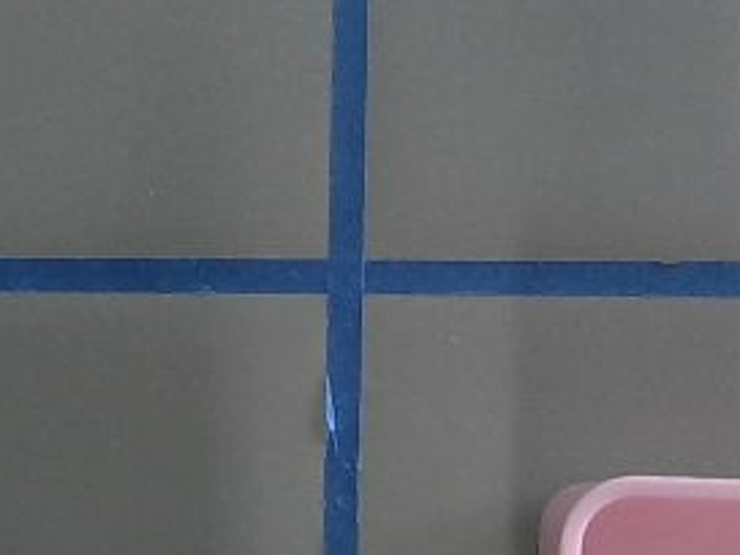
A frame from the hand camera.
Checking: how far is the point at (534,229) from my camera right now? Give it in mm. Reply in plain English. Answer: The point at (534,229) appears at a camera distance of 362 mm.
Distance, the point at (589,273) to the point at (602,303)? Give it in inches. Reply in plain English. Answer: The point at (589,273) and the point at (602,303) are 0.4 in apart.
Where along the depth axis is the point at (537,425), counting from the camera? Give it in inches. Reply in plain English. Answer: Looking through the camera, the point at (537,425) is about 14.1 in away.
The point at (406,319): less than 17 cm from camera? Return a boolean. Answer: false
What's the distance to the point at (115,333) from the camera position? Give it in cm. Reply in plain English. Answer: From the lens, the point at (115,333) is about 36.0 cm away.
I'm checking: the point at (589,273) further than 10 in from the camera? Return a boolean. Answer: true
